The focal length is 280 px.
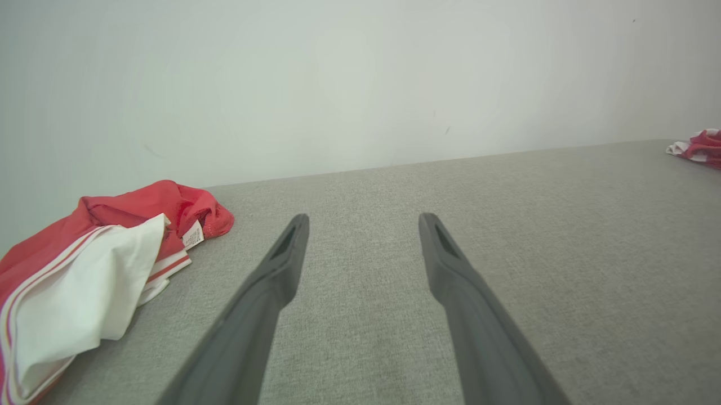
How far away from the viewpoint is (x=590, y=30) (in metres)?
0.515

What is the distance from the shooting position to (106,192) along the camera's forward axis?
0.535 meters

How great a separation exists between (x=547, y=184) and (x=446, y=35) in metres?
0.334

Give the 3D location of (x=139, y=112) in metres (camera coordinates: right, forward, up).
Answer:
(-0.395, 0.475, 0.182)

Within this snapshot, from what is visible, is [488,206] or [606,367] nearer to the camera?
[606,367]

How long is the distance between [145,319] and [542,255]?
323 millimetres

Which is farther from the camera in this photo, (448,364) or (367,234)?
(367,234)

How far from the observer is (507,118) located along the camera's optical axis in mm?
584

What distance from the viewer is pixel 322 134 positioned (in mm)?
544

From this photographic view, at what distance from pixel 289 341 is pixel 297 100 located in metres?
0.444

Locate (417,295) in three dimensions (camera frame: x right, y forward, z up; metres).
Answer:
(0.042, 0.205, -0.061)

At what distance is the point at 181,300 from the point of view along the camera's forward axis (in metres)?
0.216

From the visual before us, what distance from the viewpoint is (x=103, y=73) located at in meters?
0.437

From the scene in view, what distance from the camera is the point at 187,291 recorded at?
22.3 cm

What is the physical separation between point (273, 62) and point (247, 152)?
0.568 ft

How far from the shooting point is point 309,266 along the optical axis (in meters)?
0.237
